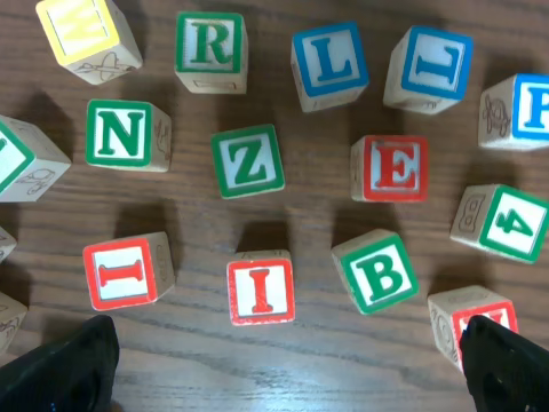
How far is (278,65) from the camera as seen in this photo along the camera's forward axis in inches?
7.83

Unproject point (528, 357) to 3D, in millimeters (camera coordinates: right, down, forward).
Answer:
(48, 28, 67)

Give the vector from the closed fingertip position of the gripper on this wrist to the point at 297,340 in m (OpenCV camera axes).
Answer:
(0.011, 0.039, 0.107)

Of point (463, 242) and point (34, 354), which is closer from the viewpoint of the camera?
point (34, 354)

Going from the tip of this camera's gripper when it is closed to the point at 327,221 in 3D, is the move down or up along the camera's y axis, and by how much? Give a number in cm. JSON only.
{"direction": "up", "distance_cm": 2.5}

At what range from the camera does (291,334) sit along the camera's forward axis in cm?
20.2

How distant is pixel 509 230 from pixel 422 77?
0.082m

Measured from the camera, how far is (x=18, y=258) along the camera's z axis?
0.664ft

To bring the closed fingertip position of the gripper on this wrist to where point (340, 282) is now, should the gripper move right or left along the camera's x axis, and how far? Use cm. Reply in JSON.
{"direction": "right", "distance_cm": 3.4}

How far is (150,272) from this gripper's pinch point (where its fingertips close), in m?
0.096

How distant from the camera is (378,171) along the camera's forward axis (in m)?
0.170

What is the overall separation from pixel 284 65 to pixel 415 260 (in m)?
0.127

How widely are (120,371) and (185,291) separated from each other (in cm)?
5.7

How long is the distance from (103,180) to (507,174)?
21.9 cm

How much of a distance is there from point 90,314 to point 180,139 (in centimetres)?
10.6

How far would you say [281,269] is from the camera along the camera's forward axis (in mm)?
171

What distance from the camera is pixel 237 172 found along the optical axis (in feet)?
0.559

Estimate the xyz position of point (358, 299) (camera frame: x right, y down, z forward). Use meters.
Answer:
(0.039, 0.043, 0.171)

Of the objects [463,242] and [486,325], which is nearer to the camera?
[486,325]

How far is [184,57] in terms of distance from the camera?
0.170m

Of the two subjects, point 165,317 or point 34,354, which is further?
point 165,317

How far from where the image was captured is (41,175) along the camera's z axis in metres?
0.186

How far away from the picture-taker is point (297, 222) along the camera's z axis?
200mm

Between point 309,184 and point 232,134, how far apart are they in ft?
0.173

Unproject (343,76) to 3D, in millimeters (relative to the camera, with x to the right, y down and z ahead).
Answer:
(32, -59, 168)
